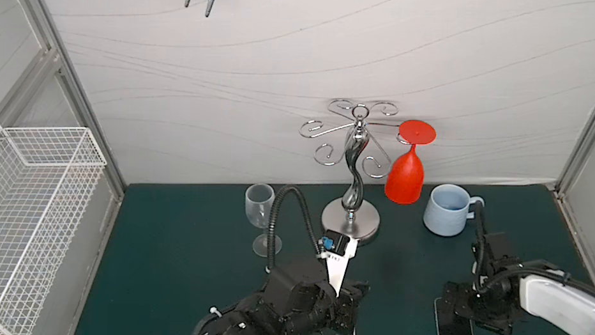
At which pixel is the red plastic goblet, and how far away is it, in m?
(406, 173), 0.991 m
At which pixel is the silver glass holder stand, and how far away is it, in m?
(353, 137), 0.947 m
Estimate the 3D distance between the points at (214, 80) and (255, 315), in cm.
62.9
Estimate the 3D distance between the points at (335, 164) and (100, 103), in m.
0.586
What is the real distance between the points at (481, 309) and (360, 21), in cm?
59.2
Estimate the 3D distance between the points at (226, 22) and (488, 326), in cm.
76.3
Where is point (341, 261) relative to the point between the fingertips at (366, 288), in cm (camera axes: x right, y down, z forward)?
-4.3, -4.9, -9.0
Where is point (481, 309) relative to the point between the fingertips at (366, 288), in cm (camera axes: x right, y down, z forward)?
20.6, 4.3, 4.8
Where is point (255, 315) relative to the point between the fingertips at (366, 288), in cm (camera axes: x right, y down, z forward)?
-15.9, 1.6, -15.9
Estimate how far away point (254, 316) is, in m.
0.613
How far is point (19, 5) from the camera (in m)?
0.867
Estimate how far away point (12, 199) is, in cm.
77.6
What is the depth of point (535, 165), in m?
1.224
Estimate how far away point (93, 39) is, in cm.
94.9
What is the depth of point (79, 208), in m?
0.746
